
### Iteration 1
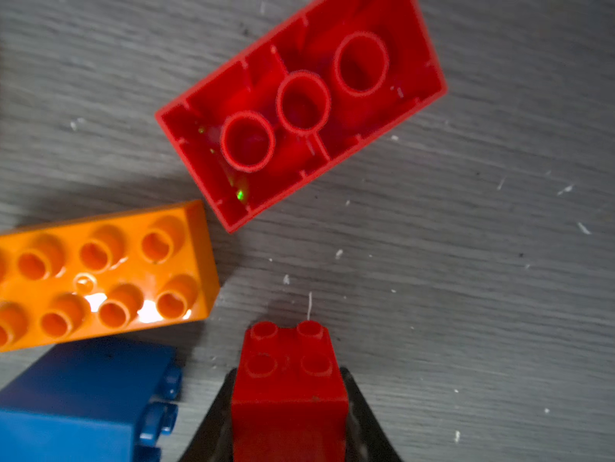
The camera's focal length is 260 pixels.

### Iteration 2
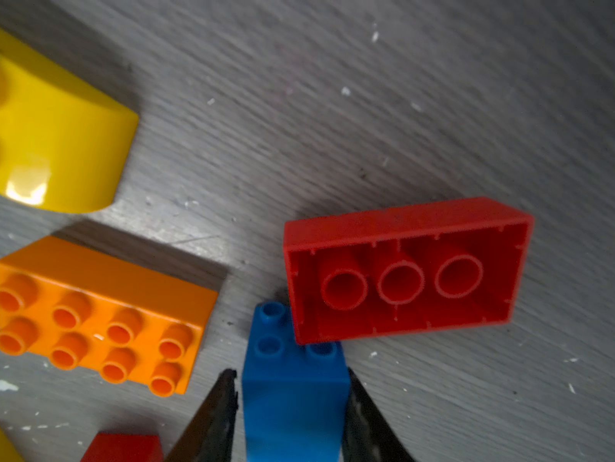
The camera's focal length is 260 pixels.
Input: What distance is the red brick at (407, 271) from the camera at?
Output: 0.077 m
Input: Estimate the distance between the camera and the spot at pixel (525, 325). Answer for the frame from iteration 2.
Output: 0.106 m
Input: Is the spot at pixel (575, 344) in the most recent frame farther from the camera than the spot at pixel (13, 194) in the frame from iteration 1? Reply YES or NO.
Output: YES
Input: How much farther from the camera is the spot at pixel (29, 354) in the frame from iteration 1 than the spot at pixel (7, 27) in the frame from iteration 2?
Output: 0.024 m
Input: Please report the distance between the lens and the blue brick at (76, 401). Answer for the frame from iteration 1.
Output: 0.069 m
